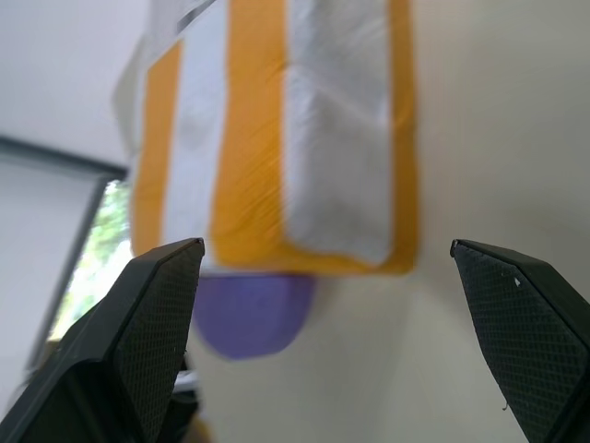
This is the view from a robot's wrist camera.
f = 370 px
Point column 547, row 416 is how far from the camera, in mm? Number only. 64
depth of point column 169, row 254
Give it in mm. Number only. 80
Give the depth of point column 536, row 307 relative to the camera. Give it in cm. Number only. 6.7
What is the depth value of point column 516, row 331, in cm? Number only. 7.3
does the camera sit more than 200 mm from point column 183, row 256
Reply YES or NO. NO
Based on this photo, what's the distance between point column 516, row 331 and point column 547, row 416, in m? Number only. 0.015
